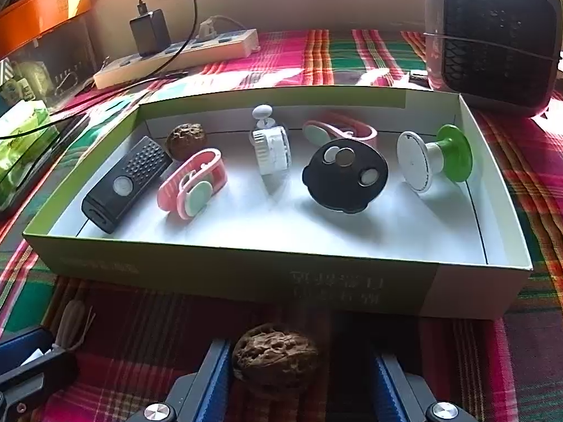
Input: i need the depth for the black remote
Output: About 7.1 inches.
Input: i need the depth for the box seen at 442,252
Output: About 6.0 inches.
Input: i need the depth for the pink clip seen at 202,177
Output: About 7.3 inches.
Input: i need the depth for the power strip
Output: About 14.6 inches.
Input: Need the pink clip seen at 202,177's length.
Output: About 1.8 inches.
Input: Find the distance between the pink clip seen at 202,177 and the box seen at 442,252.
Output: About 5.3 inches.
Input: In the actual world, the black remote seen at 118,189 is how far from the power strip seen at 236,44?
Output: About 11.9 inches.
